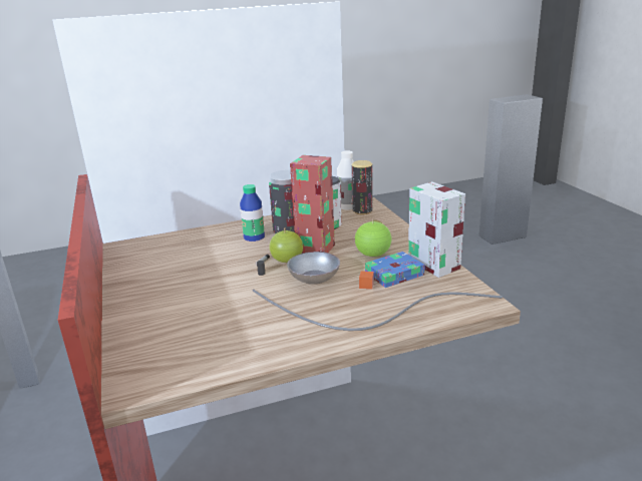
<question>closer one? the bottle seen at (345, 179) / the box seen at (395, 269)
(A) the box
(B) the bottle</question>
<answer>A</answer>
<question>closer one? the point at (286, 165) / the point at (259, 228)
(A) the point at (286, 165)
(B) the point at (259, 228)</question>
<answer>B</answer>
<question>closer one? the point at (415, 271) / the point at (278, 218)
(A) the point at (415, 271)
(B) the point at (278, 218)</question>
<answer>A</answer>
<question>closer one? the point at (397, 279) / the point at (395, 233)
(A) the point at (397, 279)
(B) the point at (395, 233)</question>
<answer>A</answer>
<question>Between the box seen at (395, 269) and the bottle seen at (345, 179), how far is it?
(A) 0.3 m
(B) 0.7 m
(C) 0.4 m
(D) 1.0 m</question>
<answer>C</answer>
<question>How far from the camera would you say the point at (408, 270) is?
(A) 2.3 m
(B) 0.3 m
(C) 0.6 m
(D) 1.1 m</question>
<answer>D</answer>
